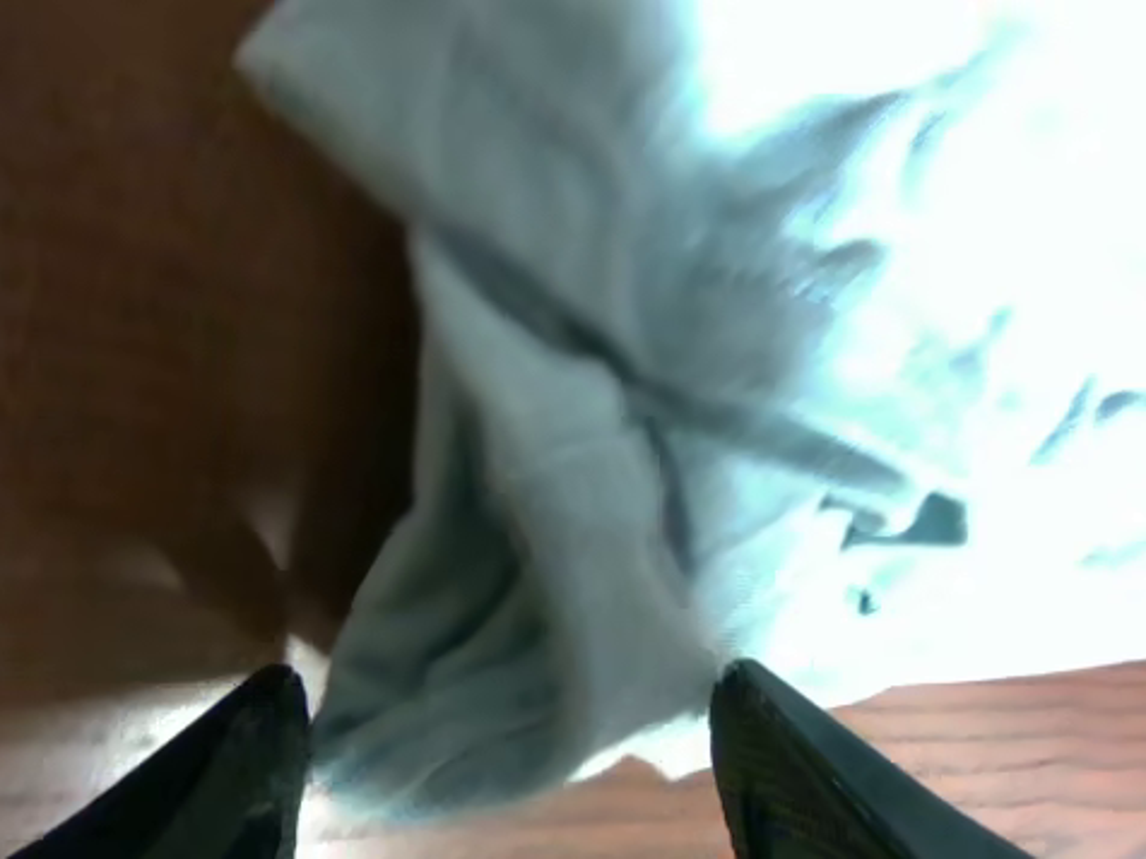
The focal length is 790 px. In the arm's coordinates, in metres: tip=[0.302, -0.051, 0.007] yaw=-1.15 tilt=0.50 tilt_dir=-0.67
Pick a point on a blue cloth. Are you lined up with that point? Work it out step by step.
Blue cloth: pixel (530, 643)
Where the gripper would land: (471, 664)
Error right in the image ≈ 0.008 m
Error up in the image ≈ 0.002 m
Image right, in the arm's axes = (cos(yaw), sin(yaw)) = (cos(-1.15), sin(-1.15)) = (0.408, -0.913)
Image up, in the arm's axes = (-sin(yaw), cos(yaw)) = (0.913, 0.408)
Move = error right * image right + error up * image up = 0.008 * (0.408, -0.913) + 0.002 * (0.913, 0.408) = (0.005, -0.006) m
Goal = tip + move = (0.302, -0.051) + (0.005, -0.006) = (0.307, -0.057) m
Length of the move = sqrt(0.005^2 + (-0.006)^2) = 0.008 m
Lined up (within 0.02 m)? 0.008 < 0.02, so yes
